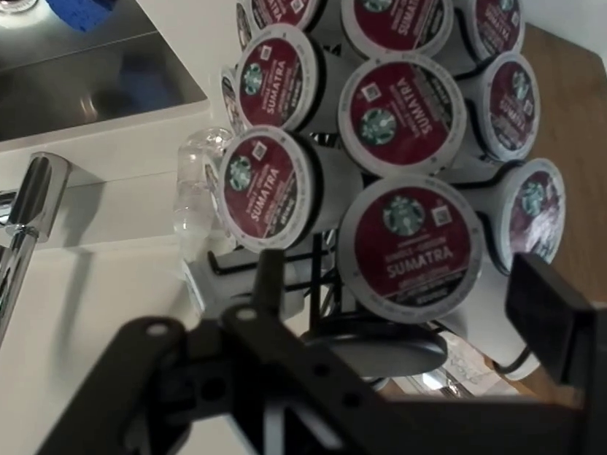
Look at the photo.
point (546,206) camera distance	22 centimetres
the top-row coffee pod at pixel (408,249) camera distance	18 centimetres
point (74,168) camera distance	76 centimetres
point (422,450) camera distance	7 centimetres
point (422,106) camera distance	20 centimetres
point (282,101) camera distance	23 centimetres
